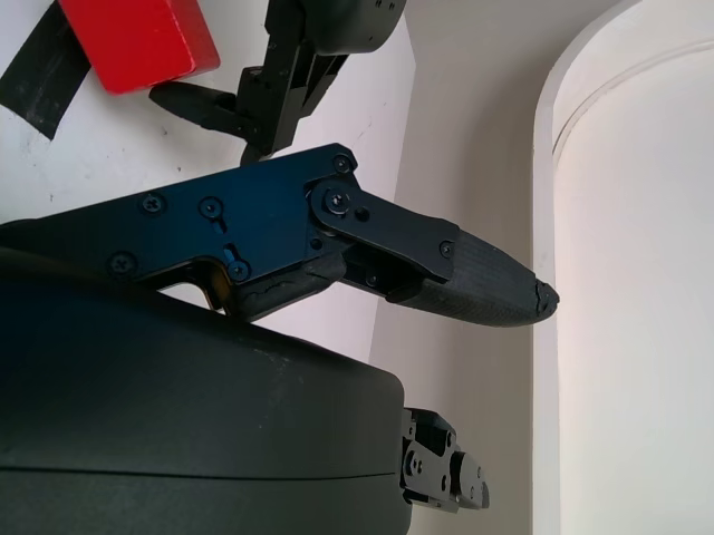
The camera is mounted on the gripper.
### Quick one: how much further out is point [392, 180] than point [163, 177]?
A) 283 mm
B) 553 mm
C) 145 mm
B) 553 mm

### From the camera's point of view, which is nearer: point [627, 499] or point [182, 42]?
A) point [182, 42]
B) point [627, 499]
A) point [182, 42]

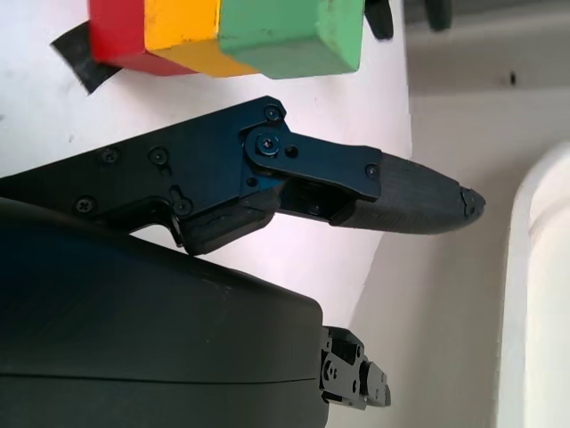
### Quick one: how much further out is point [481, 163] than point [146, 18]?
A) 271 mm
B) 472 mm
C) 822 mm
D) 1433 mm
C) 822 mm

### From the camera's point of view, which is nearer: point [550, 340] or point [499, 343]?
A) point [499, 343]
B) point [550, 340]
A) point [499, 343]

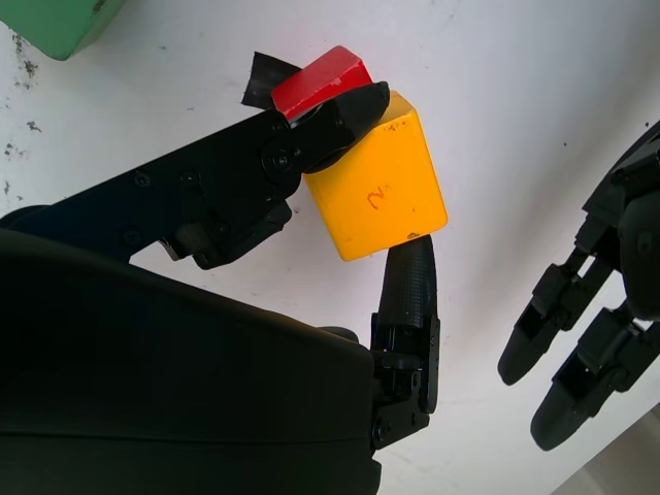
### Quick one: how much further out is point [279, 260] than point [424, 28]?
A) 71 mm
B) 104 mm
A) 71 mm

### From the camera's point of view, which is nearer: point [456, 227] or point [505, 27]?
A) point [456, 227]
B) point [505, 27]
B) point [505, 27]

